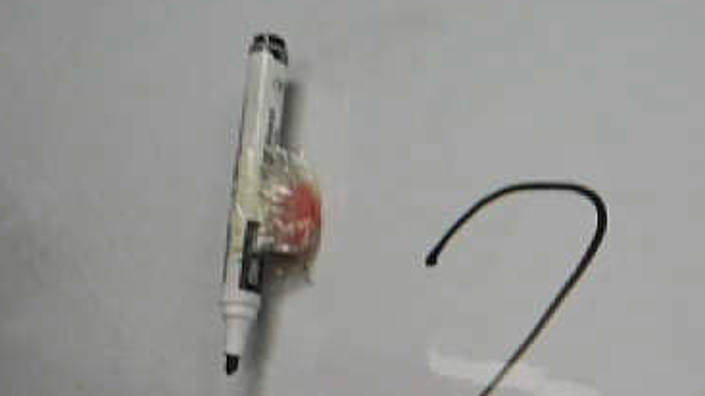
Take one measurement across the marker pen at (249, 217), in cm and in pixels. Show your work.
Real span ≈ 13.2 cm
Endpoints: (231, 374), (271, 36)
Span in the image = √((271 − 231)² + (374 − 36)²) = 340 px
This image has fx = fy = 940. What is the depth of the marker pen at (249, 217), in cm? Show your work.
Depth = focal length × real span / span in the image = 940 × 13.2 / 340 = 36.5 cm
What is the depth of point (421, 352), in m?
0.322
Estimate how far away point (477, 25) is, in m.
0.340
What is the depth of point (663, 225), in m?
0.279
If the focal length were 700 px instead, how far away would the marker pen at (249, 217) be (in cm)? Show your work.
Depth = focal length × real span / span in the image = 700 × 13.2 / 340 = 27.2 cm
